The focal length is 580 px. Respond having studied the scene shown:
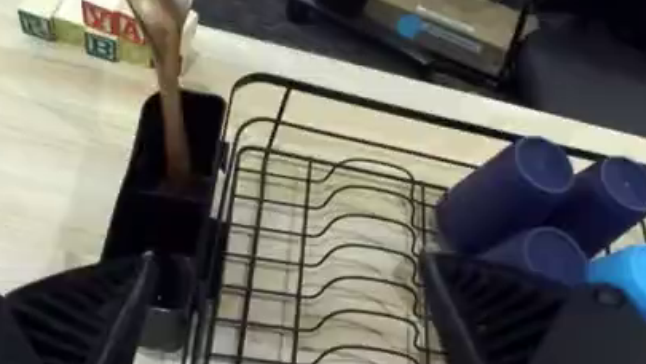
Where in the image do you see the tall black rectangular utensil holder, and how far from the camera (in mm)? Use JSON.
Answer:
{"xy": [168, 205], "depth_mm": 372}

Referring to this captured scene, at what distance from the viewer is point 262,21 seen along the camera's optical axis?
1.856 metres

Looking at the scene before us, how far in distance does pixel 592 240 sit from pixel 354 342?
0.211 meters

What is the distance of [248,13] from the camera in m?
1.854

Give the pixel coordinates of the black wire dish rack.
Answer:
(319, 251)

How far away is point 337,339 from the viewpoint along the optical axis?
46.9 cm

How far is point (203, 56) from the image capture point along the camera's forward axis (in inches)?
22.75

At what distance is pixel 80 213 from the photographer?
0.457 meters

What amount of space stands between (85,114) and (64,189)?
77 mm

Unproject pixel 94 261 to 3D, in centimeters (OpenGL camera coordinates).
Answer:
(-17.8, -6.1, -44.0)

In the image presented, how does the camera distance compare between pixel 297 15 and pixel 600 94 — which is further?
pixel 297 15

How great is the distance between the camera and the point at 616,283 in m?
0.440

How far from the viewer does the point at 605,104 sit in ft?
4.556

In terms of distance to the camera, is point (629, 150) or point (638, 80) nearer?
point (629, 150)

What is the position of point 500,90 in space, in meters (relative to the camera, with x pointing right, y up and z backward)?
(0.438, 0.227, -1.506)

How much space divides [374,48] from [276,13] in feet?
1.088

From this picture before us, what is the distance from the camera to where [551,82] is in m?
1.374

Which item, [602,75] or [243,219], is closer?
[243,219]
